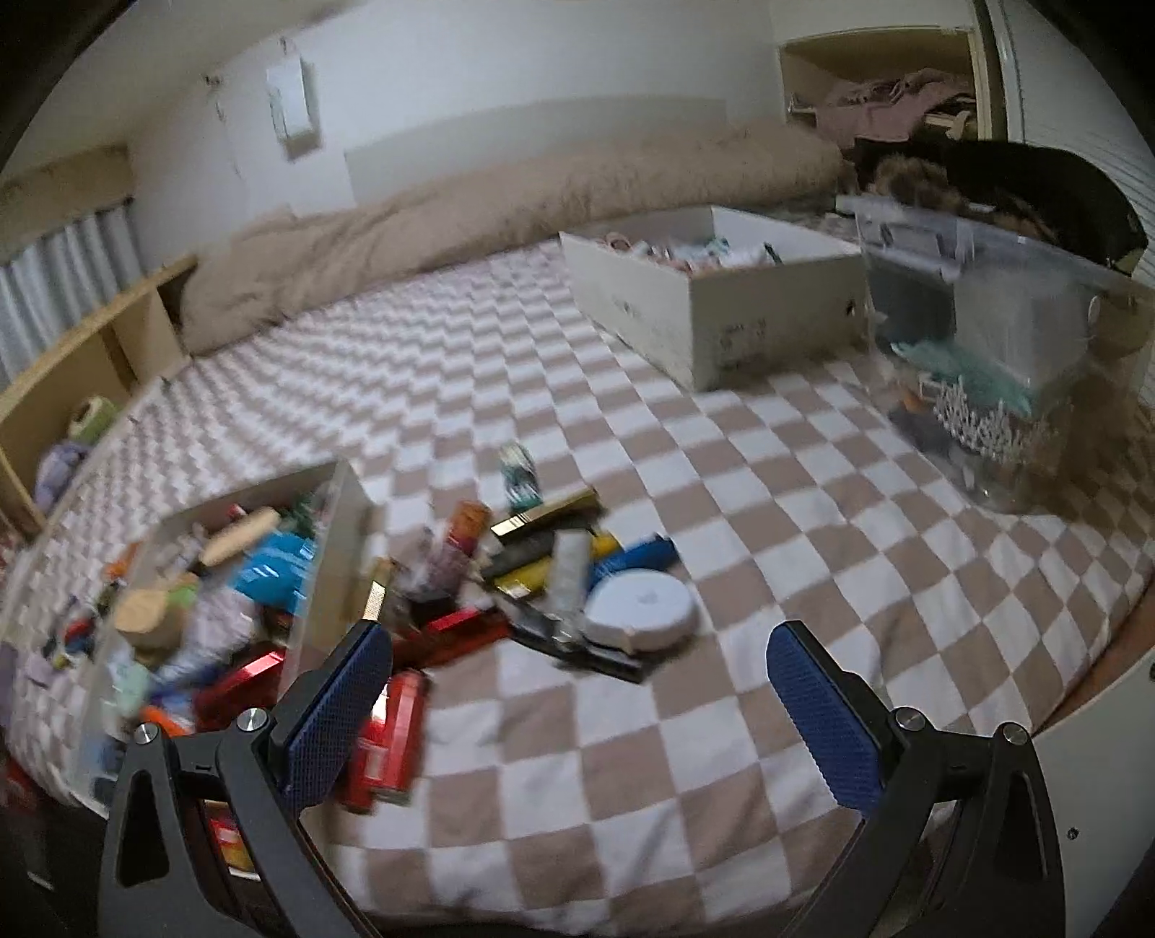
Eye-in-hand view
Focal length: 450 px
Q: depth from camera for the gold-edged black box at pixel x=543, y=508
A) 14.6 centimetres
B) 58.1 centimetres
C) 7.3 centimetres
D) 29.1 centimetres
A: D
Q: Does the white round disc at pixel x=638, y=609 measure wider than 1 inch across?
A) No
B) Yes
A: B
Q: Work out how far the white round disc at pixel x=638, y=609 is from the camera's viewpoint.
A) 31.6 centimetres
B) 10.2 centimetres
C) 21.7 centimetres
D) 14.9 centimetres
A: C
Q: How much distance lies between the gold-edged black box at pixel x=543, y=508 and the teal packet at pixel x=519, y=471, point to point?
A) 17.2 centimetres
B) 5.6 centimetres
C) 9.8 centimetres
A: B
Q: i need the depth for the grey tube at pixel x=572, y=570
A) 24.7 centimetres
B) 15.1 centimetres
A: A
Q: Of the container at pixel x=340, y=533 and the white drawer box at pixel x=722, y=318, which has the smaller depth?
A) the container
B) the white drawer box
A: A
